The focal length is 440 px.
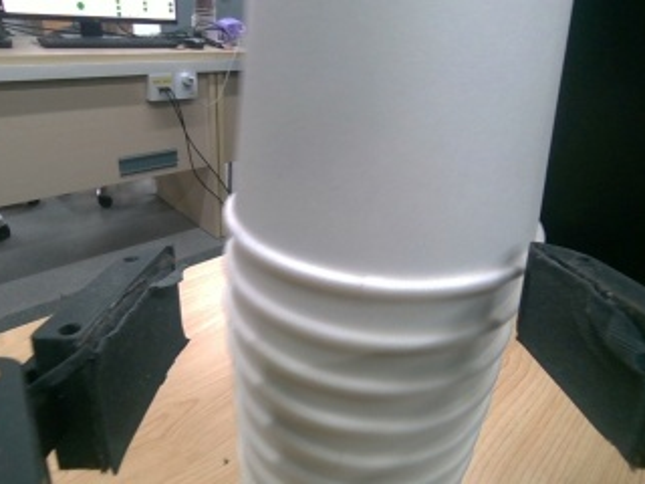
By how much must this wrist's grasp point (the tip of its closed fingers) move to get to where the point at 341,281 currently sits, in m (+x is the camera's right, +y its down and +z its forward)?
(-0.002, 0.000, -0.034)

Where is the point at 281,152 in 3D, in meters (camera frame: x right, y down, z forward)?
(-0.009, -0.020, 0.096)

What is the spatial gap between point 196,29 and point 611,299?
1939 millimetres

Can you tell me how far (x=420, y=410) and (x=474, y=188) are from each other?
4.8 centimetres

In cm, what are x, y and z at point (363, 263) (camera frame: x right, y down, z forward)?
(0.7, 0.4, 8.0)

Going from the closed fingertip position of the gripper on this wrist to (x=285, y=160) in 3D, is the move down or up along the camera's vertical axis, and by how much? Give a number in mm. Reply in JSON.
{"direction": "up", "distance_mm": 25}

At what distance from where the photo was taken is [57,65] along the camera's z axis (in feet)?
3.90

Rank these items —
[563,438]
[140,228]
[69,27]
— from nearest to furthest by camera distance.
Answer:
[563,438], [69,27], [140,228]

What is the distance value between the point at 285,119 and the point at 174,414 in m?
0.32

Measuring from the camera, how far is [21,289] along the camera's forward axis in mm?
1409

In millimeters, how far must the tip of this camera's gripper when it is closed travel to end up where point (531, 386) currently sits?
359

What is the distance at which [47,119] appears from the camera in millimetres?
1237

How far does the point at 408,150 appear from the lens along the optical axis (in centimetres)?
7.5

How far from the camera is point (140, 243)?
1.73 meters

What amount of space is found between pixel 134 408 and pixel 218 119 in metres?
1.64

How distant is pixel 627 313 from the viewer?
7.2 cm

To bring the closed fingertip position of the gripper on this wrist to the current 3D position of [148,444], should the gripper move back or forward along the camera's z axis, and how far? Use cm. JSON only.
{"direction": "forward", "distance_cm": 20.2}

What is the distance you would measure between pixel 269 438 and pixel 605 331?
77mm

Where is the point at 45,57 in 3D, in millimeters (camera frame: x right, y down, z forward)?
(-787, -524, 1201)

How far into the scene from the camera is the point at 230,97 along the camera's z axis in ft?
5.23

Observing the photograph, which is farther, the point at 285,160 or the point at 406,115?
the point at 285,160

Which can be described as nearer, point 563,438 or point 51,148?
point 563,438

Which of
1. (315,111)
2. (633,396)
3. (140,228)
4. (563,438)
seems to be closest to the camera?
(633,396)

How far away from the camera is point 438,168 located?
3.15 inches

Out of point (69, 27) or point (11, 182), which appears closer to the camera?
point (11, 182)

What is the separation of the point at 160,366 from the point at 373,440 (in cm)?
4.9

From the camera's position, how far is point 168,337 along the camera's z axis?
3.54 inches
